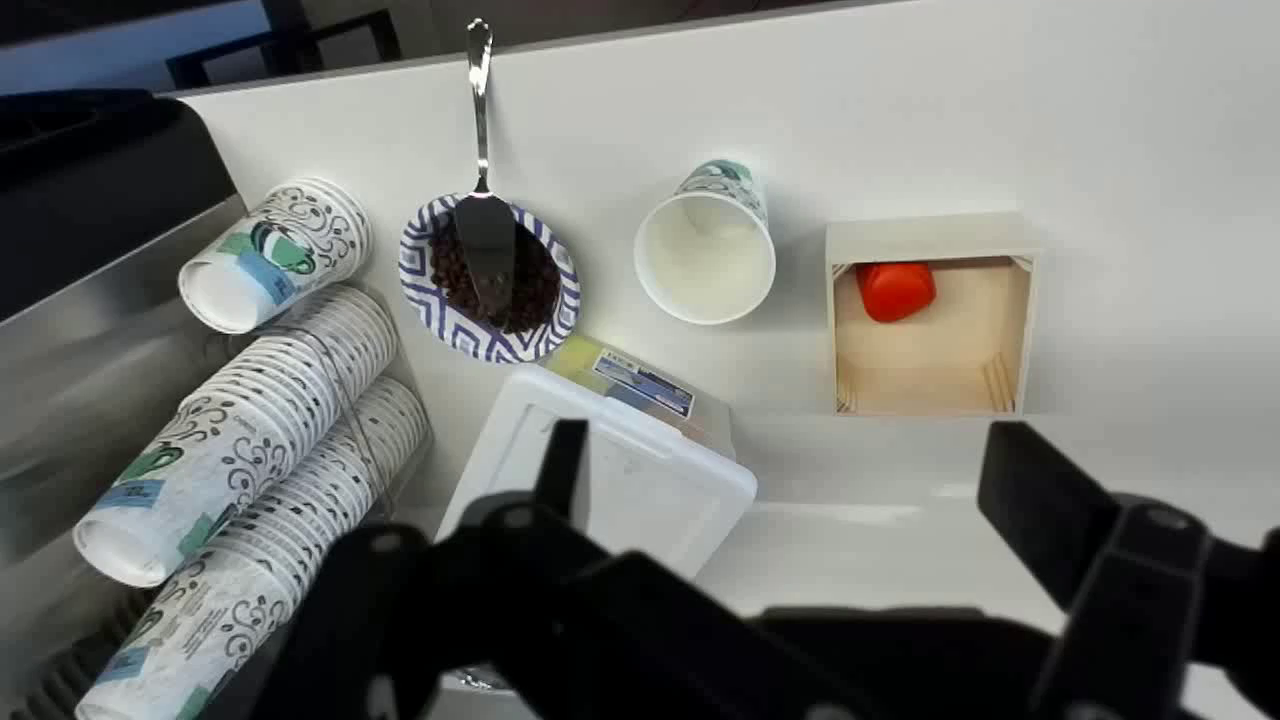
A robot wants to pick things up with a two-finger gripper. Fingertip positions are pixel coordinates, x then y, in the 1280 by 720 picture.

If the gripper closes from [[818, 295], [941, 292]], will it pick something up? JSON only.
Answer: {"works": true}

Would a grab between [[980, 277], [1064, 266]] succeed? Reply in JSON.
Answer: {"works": true}

